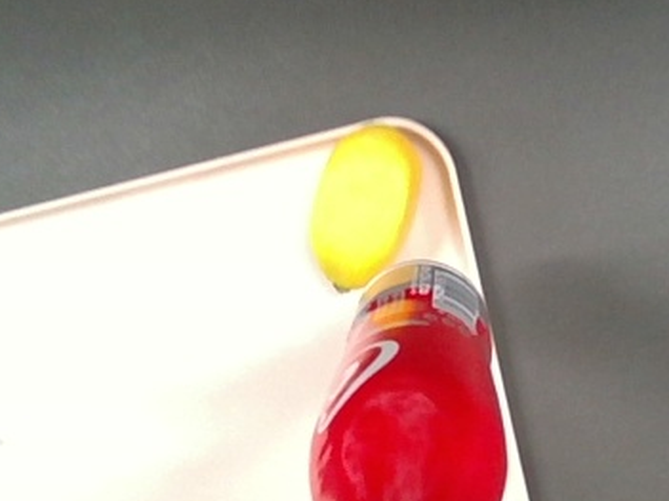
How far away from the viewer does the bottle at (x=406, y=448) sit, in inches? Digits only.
6.0

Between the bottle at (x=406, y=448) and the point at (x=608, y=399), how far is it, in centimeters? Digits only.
27.4

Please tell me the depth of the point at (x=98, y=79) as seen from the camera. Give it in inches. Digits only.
17.1

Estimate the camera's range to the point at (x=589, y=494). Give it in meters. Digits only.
0.392

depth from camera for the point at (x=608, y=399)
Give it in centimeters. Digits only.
38.7

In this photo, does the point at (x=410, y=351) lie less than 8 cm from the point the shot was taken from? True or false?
False

